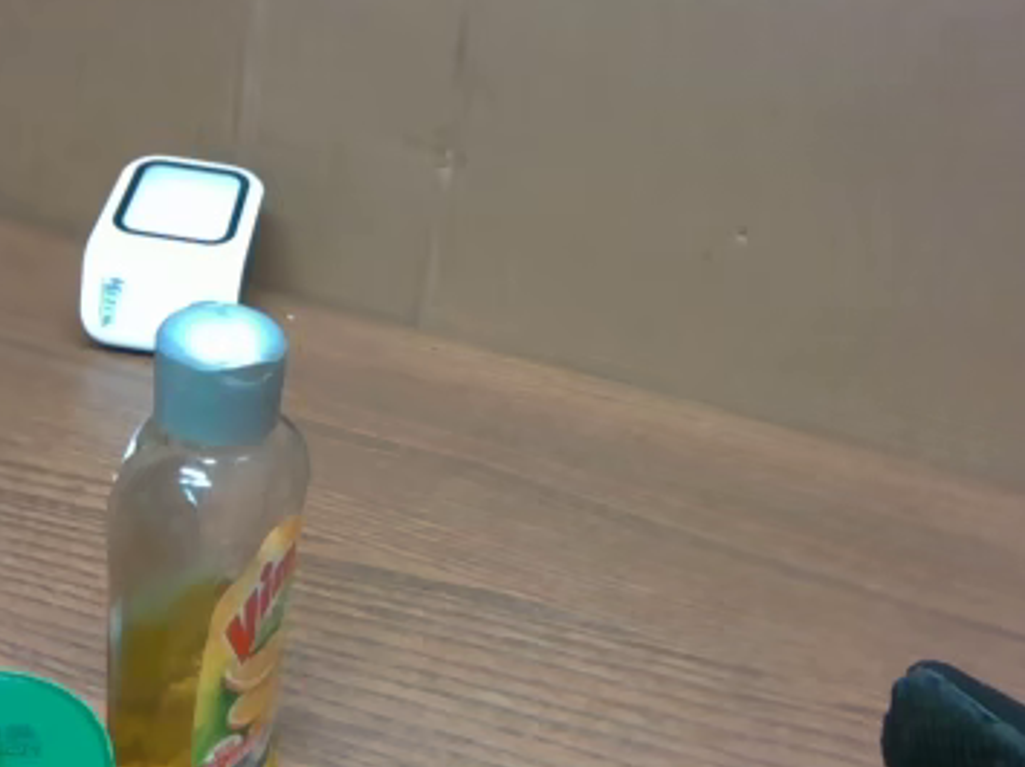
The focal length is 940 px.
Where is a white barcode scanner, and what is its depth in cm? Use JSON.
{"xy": [172, 235], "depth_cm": 55.2}
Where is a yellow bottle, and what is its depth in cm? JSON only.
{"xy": [218, 467], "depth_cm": 22.3}
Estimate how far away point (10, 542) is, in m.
0.387
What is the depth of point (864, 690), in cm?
39.3
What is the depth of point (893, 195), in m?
0.550
